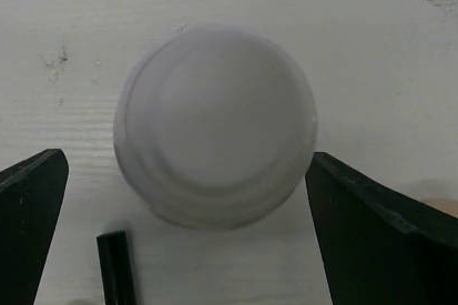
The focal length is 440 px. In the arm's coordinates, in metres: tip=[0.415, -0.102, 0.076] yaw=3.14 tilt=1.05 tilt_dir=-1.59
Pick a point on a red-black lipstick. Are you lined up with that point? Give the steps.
Red-black lipstick: pixel (118, 298)
Spot straight below the gripper: (185, 166)
Gap right in the picture ≈ -0.029 m
Gap up in the picture ≈ -0.057 m
Picture right, in the arm's axes = (cos(yaw), sin(yaw)) = (cos(3.14), sin(3.14)) = (-1.000, 0.002)
Picture up, in the arm's axes = (-sin(yaw), cos(yaw)) = (-0.002, -1.000)
Move = gap right × picture right + gap up × picture up = -0.029 × (-1.000, 0.002) + (-0.057) × (-0.002, -1.000) = (0.029, 0.057) m
Goal = tip + move = (0.415, -0.102) + (0.029, 0.057) = (0.444, -0.045) m
Length of the move = √(0.029² + 0.057²) = 0.064 m
Lined up (within 0.02 m)? 0.064 ≥ 0.02, so no
